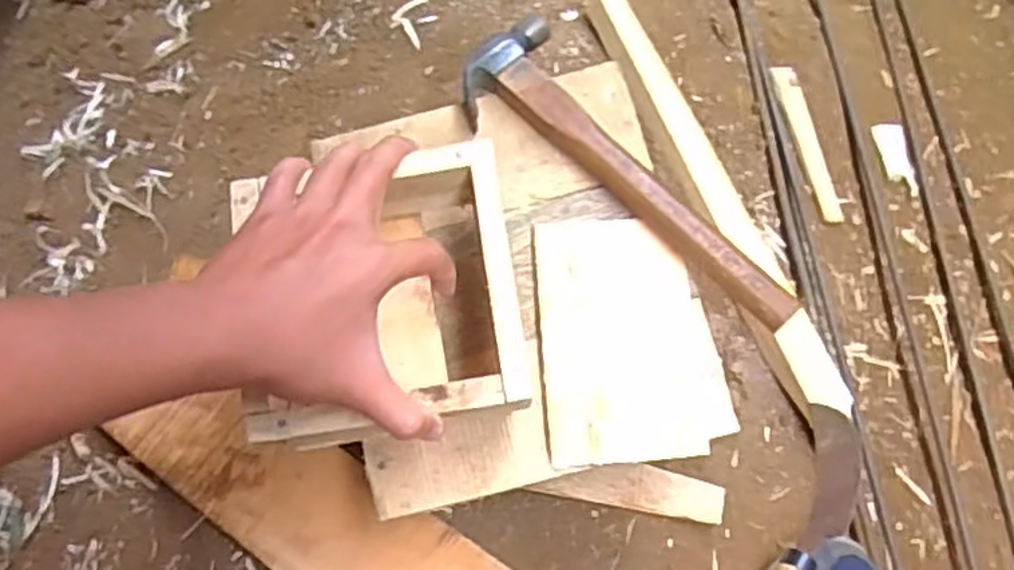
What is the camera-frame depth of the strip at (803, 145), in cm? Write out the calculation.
Opposite edges: (778, 66), (839, 223)
True span parallel to the image plane ~ 15.1 cm
Span in pixels = sqrt((839 - 778)**2 + (223 - 66)**2) = 168 px
Focal length ~ 810 px
Depth = focal length * true span / span in pixels = 810 * 15.1 / 168 = 72.8 cm
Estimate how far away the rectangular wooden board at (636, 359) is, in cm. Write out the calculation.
Opposite edges: (632, 218), (632, 462)
True span parallel to the image plane ~ 15.7 cm
Span in pixels = 462 - 218 = 244 px
Depth = focal length * true span / span in pixels = 810 * 15.7 / 244 = 52.1 cm
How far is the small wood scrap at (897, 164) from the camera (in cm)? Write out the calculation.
Opposite edges: (891, 123), (912, 196)
True span parallel to the image plane ~ 7.0 cm
Span in pixels = sqrt((912 - 891)**2 + (196 - 123)**2) = 76 px
Depth = focal length * true span / span in pixels = 810 * 7.0 / 76 = 74.6 cm
